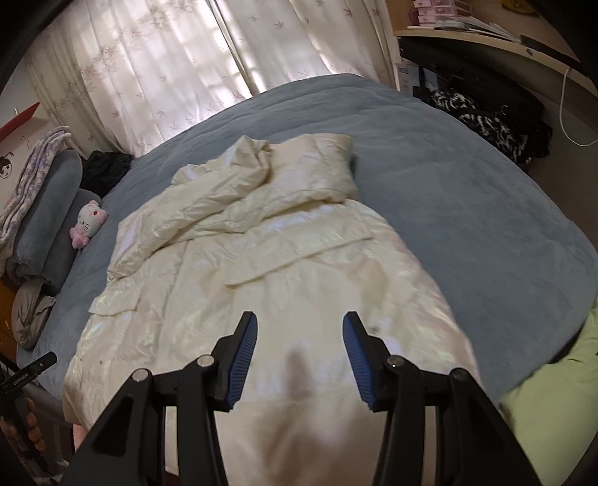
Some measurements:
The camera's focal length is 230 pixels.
The depth of the spot at (230,102) exceeds that of the spot at (302,136) by 30 inches.
Between the spot at (315,337) and the spot at (213,161), the one more in the foreground is the spot at (315,337).
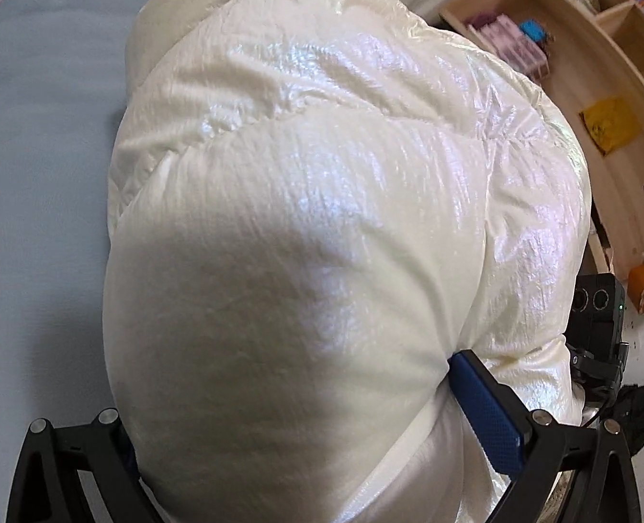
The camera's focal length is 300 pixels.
Between the spot at (501,406) and the spot at (499,349), the one more in the foreground is the spot at (501,406).
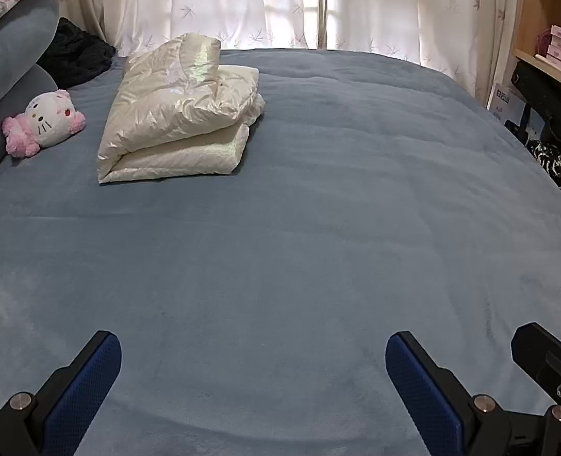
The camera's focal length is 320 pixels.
Between the spot at (438,387) and the spot at (445,166), the one more in the foreground is the spot at (438,387).
